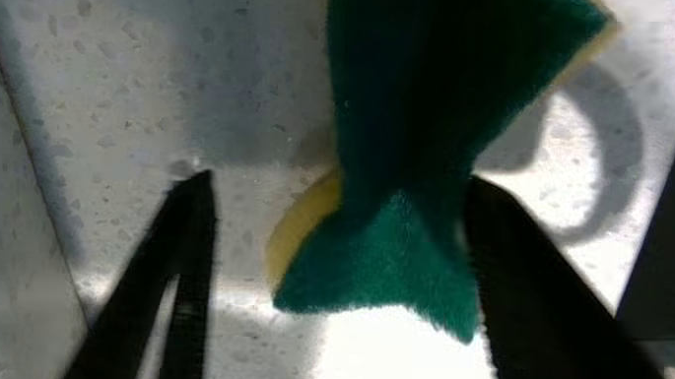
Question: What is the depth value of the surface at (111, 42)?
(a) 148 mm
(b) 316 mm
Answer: a

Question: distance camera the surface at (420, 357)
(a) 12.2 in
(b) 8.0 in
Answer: b

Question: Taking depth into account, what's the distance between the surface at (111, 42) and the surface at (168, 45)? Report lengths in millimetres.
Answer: 13 mm.

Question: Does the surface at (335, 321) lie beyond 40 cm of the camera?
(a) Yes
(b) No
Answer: b

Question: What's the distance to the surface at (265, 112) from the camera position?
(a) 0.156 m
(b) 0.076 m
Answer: a

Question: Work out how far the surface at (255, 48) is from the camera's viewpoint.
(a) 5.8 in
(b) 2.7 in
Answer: a

